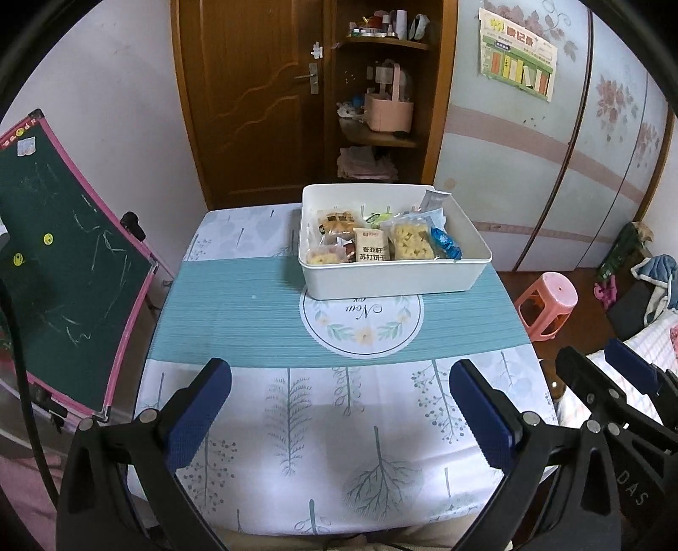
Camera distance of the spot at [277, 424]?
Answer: 29.2 centimeters.
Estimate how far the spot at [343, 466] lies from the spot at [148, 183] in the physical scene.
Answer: 133.8 centimeters.
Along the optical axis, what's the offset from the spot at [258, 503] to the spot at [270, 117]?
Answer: 101.0 centimeters.
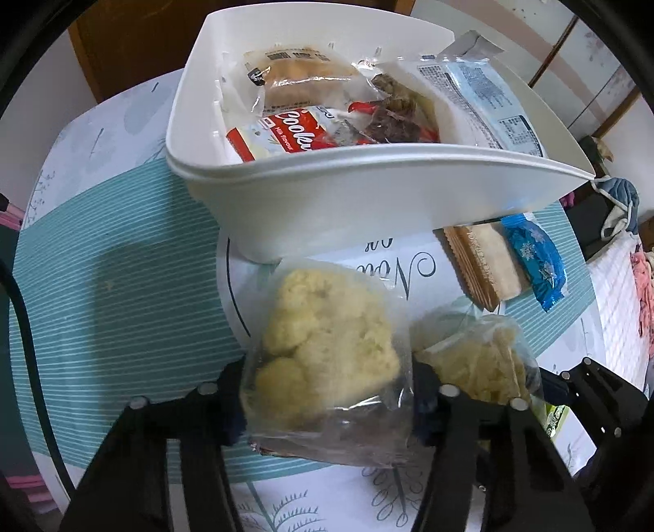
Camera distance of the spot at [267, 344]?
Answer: 8.9 centimeters.
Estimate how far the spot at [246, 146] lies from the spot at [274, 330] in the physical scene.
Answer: 12.6 centimeters.
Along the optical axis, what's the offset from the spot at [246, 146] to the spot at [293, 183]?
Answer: -8.4 centimeters.
